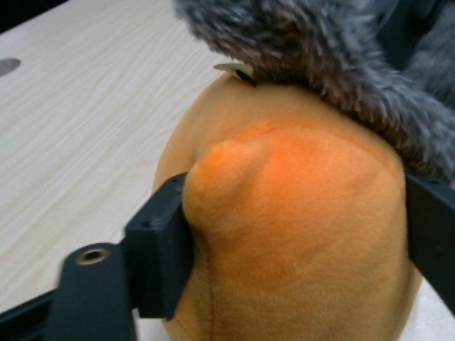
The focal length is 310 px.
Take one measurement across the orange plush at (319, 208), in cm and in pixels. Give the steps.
Real span ≈ 5.8 cm
Edge pixels: (184, 208), (404, 208)
Apparent span = 404 - 184 = 220 px
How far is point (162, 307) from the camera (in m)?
0.07
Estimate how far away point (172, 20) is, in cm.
41.8
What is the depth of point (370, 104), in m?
0.09
